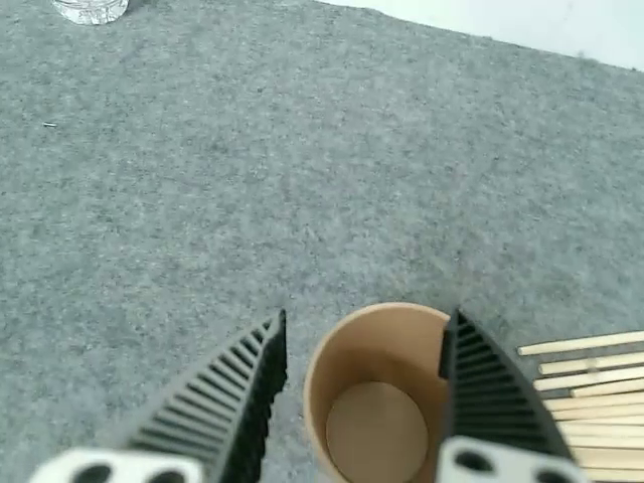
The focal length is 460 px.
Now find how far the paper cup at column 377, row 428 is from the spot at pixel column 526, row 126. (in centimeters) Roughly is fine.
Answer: Around 21 cm.
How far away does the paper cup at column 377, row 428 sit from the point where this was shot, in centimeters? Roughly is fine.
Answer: Estimated at 22 cm.
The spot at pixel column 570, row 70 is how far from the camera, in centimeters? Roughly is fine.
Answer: 31 cm, roughly.
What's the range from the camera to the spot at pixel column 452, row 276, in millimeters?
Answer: 254 mm.
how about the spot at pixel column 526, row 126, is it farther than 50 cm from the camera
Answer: No.
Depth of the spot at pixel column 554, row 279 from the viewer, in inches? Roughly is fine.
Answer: 10 in.
